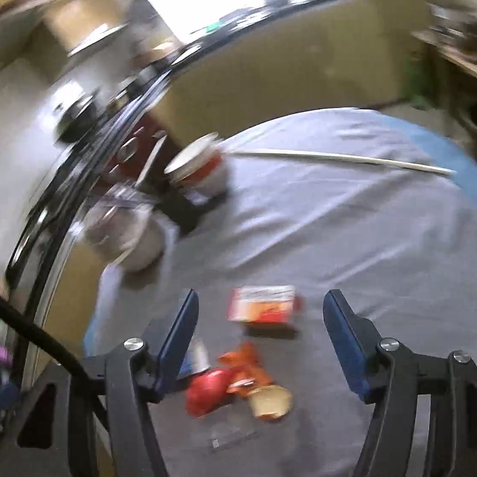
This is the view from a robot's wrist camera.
Q: How much distance separates the camera from the long thin stick?
A: About 45.8 centimeters.
Q: the red-orange carton, width
A: About 4.9 centimeters.
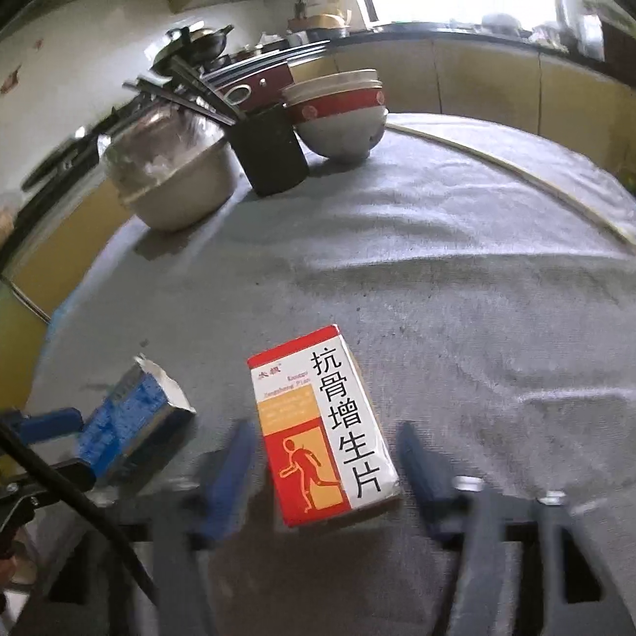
Q: How much distance separates the camera from the red-and-white medicine box?
A: About 11.5 centimeters.
Q: the red-and-white medicine box, width
A: About 4.6 centimeters.
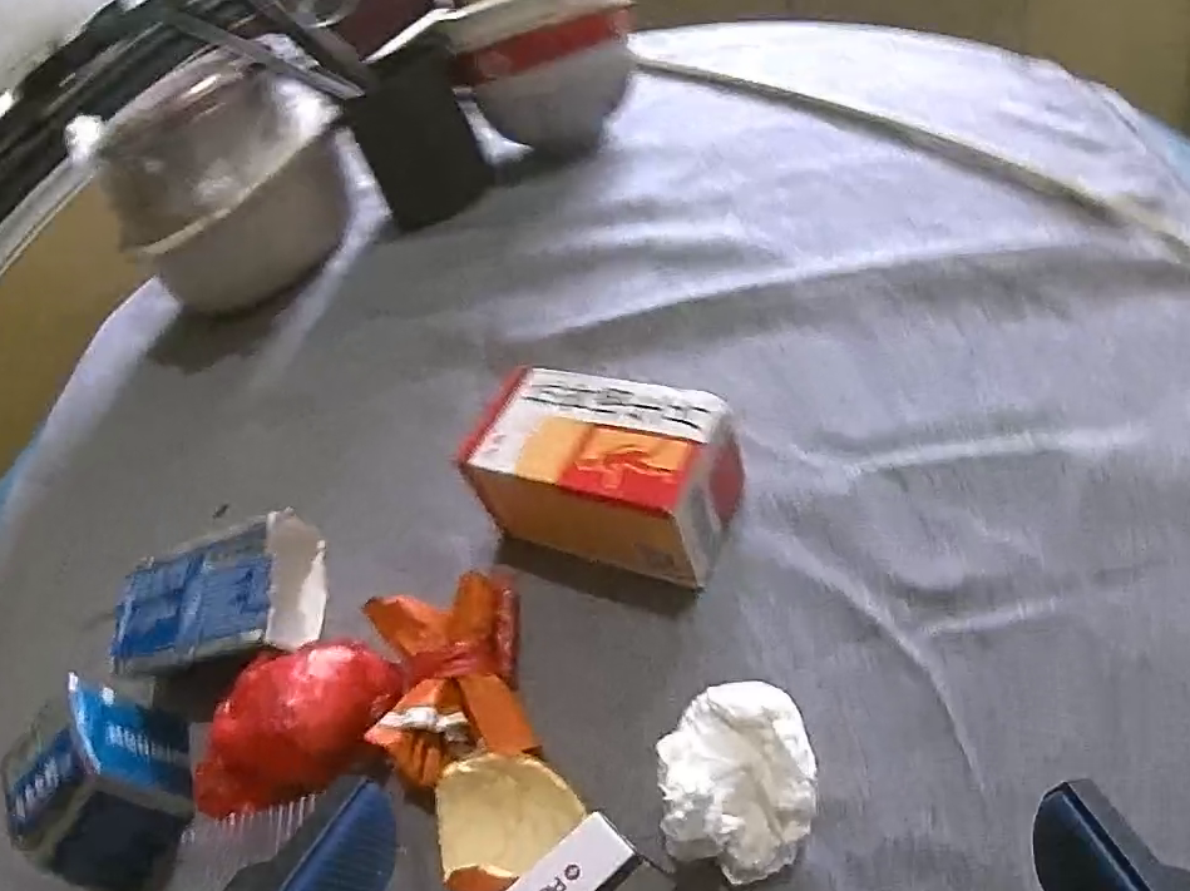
Q: How much distance separates the camera from the crumpled white tissue?
A: About 19.5 centimeters.
Q: the crumpled white tissue, width
A: About 4.1 centimeters.
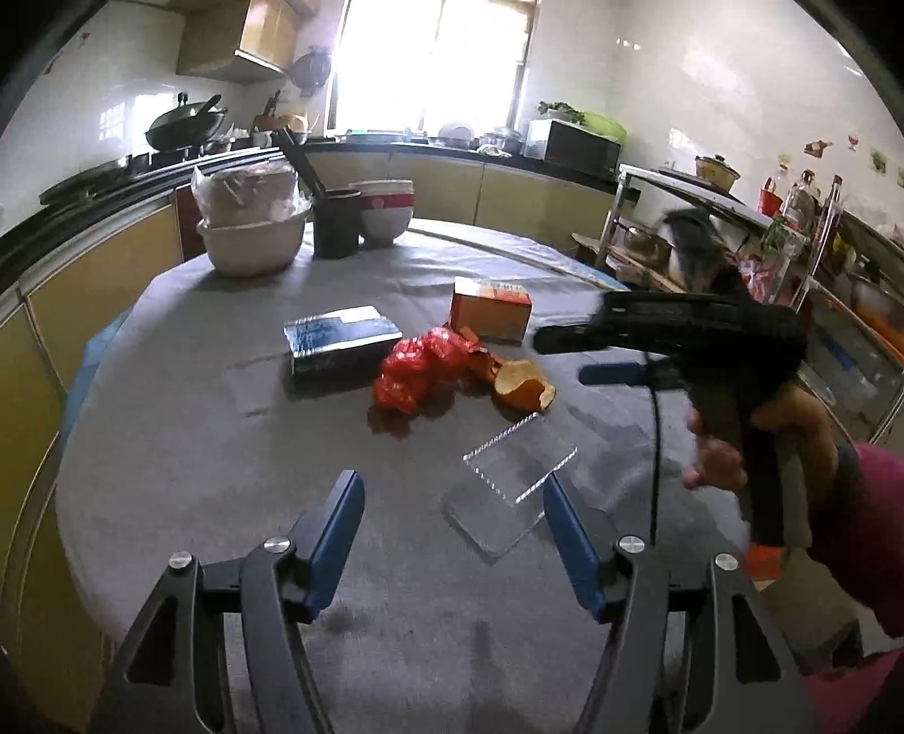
Q: How much distance separates the camera from the covered bowl near (253,231)?
A: About 36.6 centimeters.
Q: the orange peel, width
A: About 5.4 centimeters.
